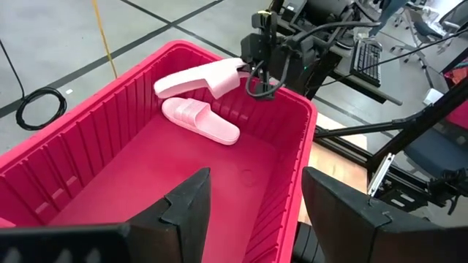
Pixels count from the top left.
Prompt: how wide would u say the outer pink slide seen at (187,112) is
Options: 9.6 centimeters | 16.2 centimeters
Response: 9.6 centimeters

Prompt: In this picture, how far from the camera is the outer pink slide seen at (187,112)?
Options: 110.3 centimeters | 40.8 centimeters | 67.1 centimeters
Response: 67.1 centimeters

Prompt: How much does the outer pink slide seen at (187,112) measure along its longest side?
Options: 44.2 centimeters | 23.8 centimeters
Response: 23.8 centimeters

